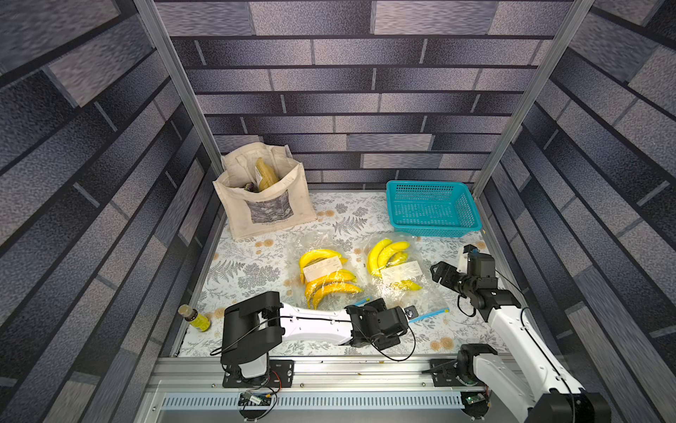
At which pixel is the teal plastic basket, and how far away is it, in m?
(417, 208), 1.173 m
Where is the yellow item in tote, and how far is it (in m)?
(270, 177), 0.952 m
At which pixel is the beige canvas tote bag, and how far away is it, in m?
(288, 202), 0.984 m
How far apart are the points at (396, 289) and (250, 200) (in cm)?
58.2
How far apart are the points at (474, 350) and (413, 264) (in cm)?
30.8
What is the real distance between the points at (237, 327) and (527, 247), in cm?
98.8
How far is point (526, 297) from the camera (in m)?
0.95
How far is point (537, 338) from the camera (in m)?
0.49
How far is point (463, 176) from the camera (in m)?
1.22
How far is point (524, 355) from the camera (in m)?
0.48
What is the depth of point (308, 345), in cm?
80.8
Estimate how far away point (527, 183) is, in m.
0.93
